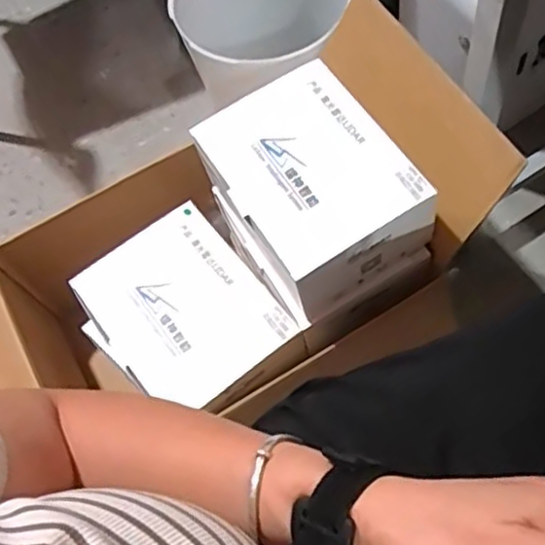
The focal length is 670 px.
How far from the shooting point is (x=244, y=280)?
0.928 metres

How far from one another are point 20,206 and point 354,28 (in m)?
0.787

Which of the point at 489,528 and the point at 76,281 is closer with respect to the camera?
the point at 489,528

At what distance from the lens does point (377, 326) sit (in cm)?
88.9

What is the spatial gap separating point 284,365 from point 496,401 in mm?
386

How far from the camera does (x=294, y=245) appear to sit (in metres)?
0.791

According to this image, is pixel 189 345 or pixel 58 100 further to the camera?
pixel 58 100

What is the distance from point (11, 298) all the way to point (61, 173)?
1.336ft

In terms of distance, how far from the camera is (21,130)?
4.740 ft

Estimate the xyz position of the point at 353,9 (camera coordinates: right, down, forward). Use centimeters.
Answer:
(11.2, -36.2, 90.4)

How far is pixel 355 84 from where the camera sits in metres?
0.898

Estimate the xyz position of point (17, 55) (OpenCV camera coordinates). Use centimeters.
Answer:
(-55.6, -47.5, 149.8)

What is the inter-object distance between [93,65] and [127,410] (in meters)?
1.195

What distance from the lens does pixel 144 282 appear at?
0.946 meters

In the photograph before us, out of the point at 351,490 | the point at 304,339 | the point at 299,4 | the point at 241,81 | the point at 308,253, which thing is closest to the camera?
the point at 351,490

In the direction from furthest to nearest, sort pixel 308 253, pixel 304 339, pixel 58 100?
pixel 58 100, pixel 304 339, pixel 308 253

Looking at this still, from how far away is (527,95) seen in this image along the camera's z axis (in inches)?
46.70

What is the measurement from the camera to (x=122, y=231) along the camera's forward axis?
3.468ft

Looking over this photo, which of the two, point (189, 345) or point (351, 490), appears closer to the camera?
point (351, 490)

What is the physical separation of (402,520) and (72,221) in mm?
853

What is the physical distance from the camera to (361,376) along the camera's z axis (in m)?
0.589

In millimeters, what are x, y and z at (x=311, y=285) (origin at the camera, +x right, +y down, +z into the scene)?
(48, 16, 801)

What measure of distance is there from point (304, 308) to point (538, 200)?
1.937 feet
